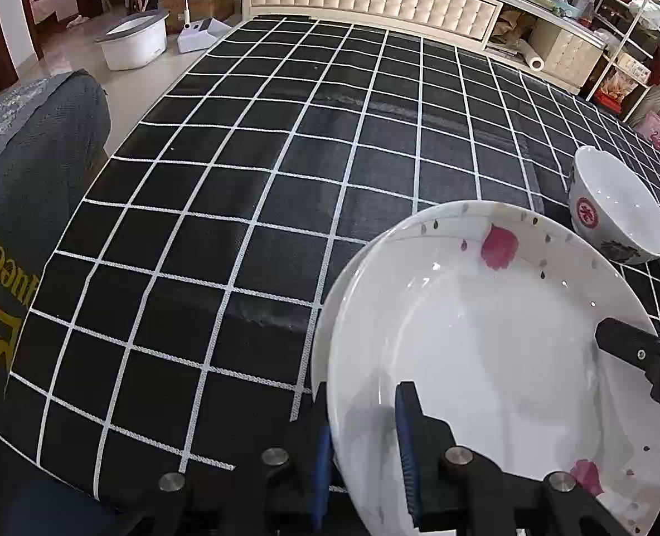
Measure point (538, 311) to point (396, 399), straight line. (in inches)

4 inches

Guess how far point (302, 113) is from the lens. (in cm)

28 centimeters

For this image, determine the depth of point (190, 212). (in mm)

214 millimeters

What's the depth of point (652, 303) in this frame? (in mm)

209 millimeters

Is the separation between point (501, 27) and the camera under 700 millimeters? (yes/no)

no

